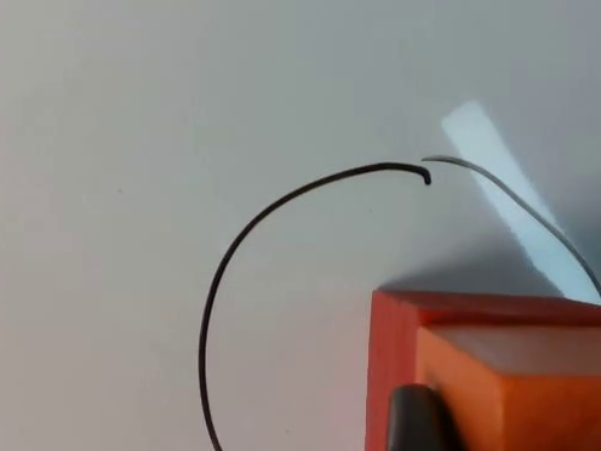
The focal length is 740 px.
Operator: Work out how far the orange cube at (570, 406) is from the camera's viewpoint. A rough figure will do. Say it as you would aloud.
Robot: Nine centimetres
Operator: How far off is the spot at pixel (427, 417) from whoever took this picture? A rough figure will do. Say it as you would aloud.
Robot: Ten centimetres
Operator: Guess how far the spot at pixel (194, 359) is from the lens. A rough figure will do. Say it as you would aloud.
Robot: Nineteen centimetres
